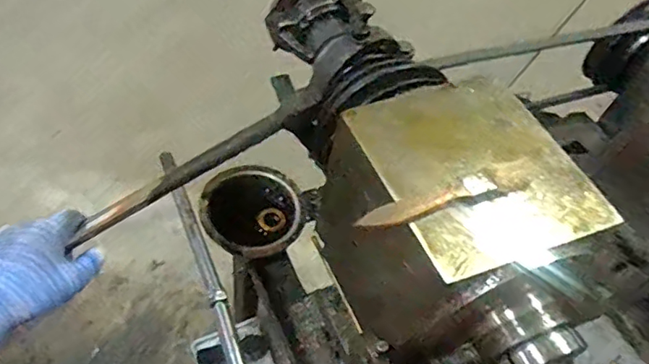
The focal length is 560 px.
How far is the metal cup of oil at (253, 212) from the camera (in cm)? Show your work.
Opposite edges: (199, 214), (307, 214)
Physical span ≈ 14.0 cm
Apparent span = 307 − 199 = 108 px
Distance from the camera = focal length × physical span / apparent span = 560 × 14.0 / 108 = 72.6 cm
